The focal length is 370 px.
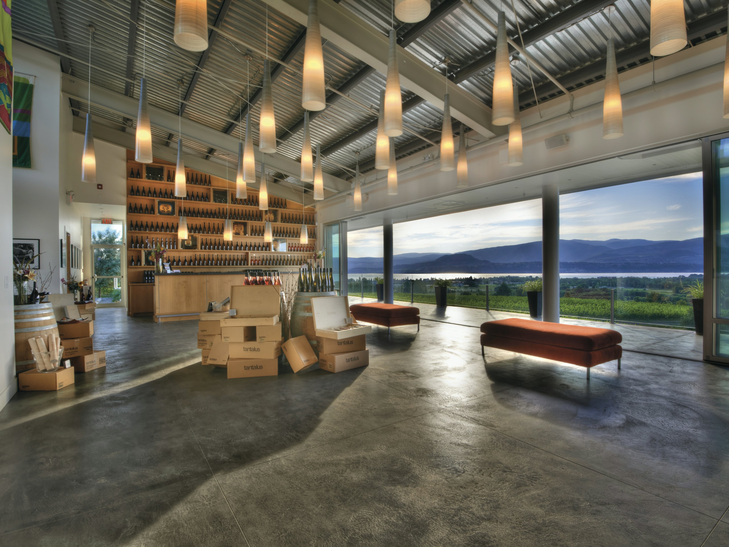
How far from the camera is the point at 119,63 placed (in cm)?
751

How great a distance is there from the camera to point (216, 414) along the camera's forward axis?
3.12 m

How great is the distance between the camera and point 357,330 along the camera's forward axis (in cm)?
450

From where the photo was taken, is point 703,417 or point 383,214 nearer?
point 703,417

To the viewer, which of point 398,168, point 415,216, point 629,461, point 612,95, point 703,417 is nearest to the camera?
point 629,461

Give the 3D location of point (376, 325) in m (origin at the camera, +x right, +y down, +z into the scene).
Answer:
(0.27, 1.17, 8.18)

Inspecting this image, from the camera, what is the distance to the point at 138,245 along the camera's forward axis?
1073 cm

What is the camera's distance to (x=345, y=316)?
4.79 meters

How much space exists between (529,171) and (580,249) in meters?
3.83

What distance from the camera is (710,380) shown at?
382cm

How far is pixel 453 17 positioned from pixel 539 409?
15.7ft

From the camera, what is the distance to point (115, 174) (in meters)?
11.1

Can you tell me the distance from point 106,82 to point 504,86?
9385mm

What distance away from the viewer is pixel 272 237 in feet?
39.7

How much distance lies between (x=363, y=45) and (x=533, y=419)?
4949 mm

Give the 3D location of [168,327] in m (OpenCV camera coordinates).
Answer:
(-4.41, 1.21, 8.36)

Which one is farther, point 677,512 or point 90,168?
point 90,168

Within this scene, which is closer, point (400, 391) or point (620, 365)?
point (400, 391)

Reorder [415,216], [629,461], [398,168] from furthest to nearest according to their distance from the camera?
[415,216] > [398,168] > [629,461]

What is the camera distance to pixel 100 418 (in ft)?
10.1

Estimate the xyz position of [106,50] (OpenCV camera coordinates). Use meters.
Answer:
(-4.86, -4.22, 7.04)

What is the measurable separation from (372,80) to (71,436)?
634 centimetres

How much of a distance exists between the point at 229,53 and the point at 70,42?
2746 mm
